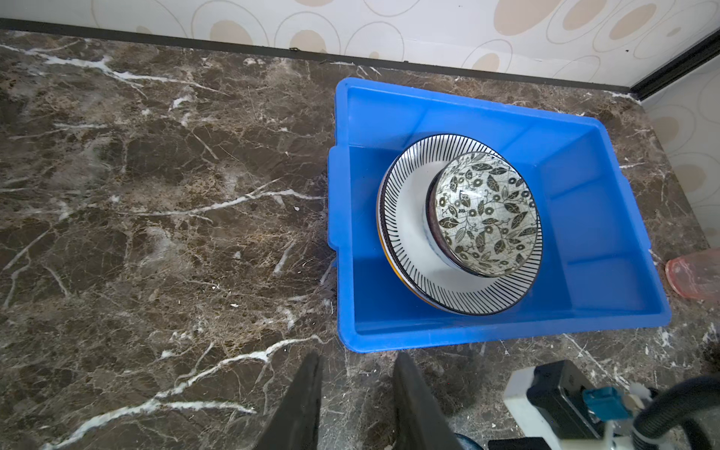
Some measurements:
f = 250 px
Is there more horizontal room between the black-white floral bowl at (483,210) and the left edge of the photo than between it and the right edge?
Yes.
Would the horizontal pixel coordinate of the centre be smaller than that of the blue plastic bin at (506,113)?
Yes.
